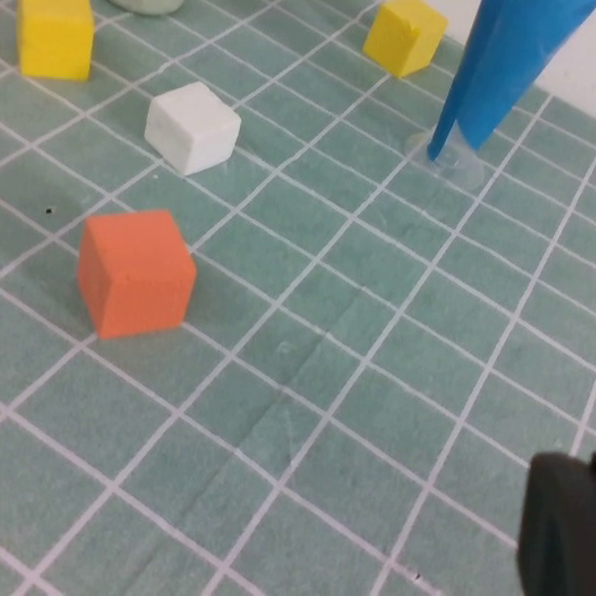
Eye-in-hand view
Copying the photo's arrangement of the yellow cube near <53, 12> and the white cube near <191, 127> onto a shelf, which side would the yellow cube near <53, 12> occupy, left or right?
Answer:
left
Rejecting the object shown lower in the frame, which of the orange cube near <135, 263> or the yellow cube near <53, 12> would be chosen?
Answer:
the yellow cube
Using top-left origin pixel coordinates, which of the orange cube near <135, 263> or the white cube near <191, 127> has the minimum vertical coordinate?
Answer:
the white cube
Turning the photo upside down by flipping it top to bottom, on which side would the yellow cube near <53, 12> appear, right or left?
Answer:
left
